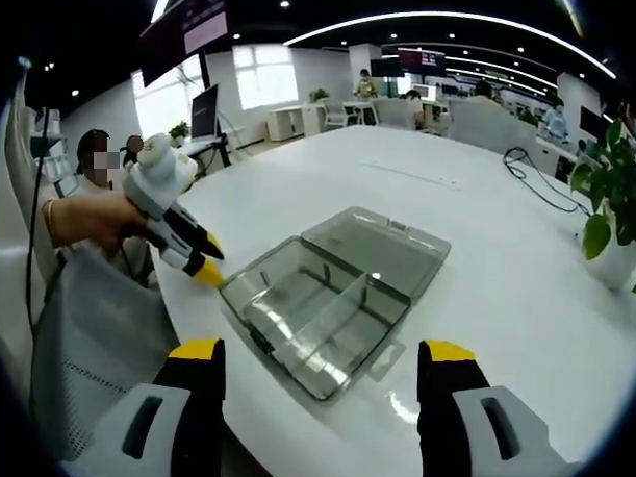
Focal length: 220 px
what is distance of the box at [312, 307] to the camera I'd say 23.8 centimeters.
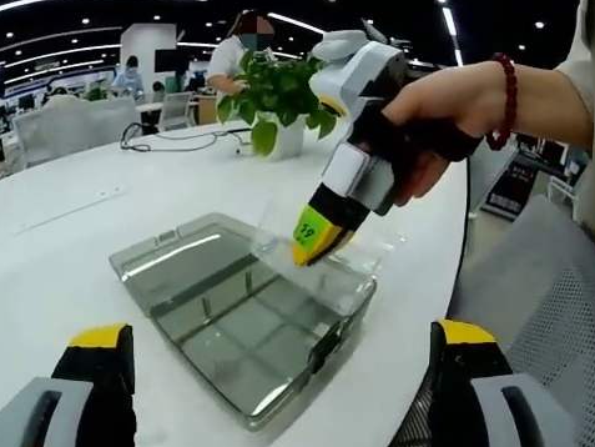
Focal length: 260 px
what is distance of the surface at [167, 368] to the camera I'd say 17.4 centimeters.
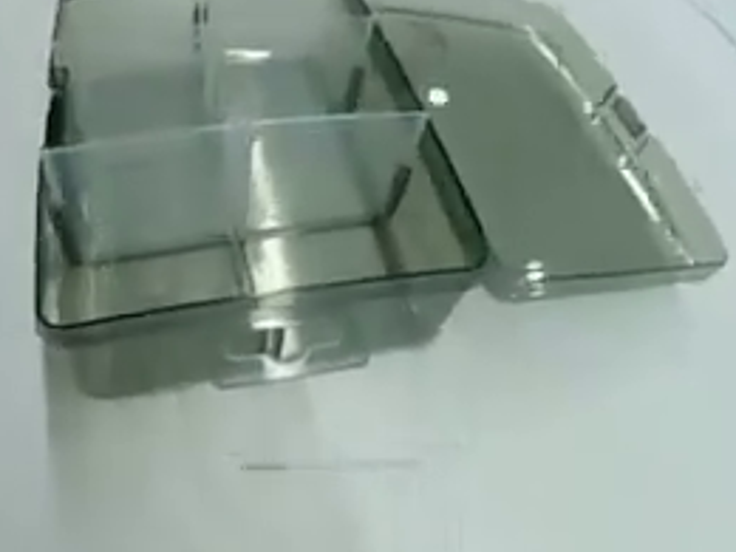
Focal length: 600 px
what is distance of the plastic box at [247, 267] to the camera I'd say 19.6 centimeters.
